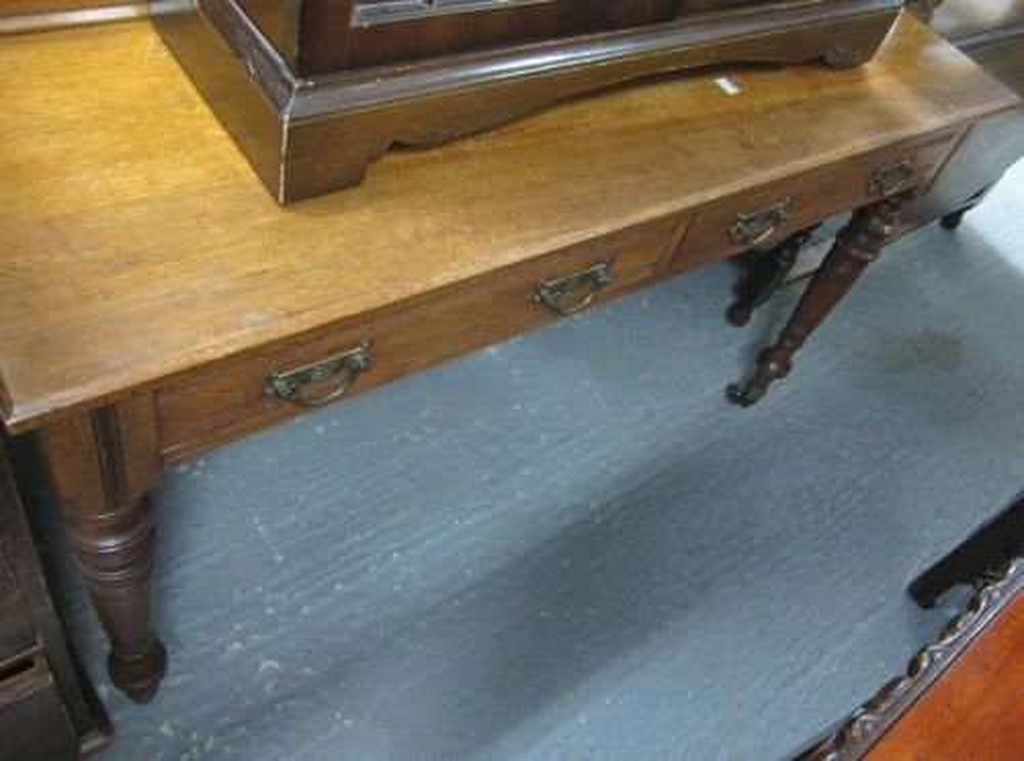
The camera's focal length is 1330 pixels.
The brass hardware seen at <320, 375> — real length (cm)? 10
Along the viewing direction, how far away is the large drawer seen at <406, 336> (cm)? 127
Looking at this photo, what's the depth of the brass hardware seen at <320, 375> (cm)? 122
